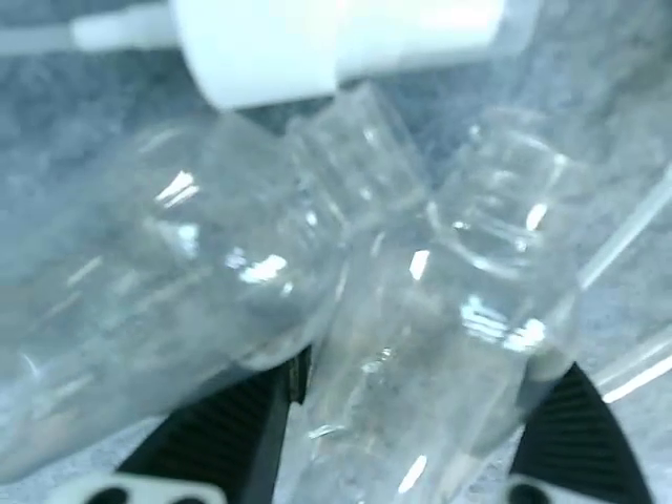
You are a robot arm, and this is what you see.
The distance from the camera to pixel (601, 76) comes out to 0.077 m.
Pixel (218, 407) appears at a camera distance of 0.120 m.
Pixel (19, 118) has a depth from the camera of 0.082 m.
The distance between the lens and pixel (563, 176) is 0.090 m.
Pixel (394, 66) has a depth from the camera of 0.075 m.
The distance between the lens and pixel (516, 107) is 0.080 m.
Measured in 3D, the distance from pixel (394, 66) to pixel (516, 107) is 0.022 m.
